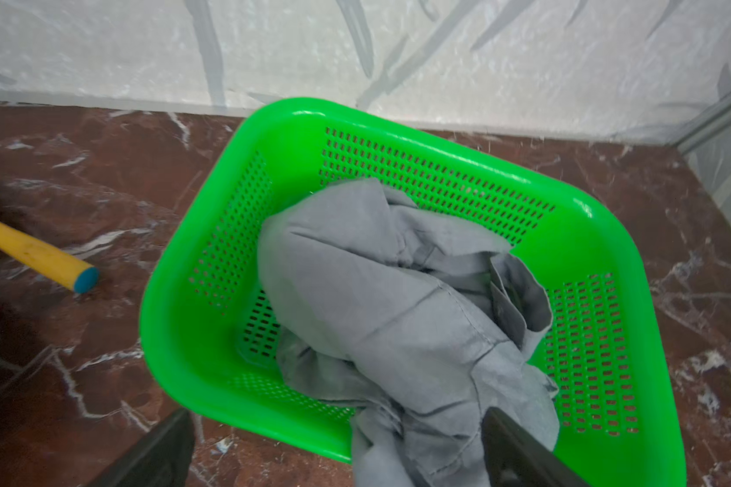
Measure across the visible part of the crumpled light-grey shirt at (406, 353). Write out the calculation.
True span: about 22.1 cm
Edges: (283, 380), (552, 322)
Apparent span = sqrt((552 - 283)^2 + (380 - 322)^2) = 275 px
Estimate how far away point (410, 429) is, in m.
0.163
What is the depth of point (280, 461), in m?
0.244
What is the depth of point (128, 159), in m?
0.341
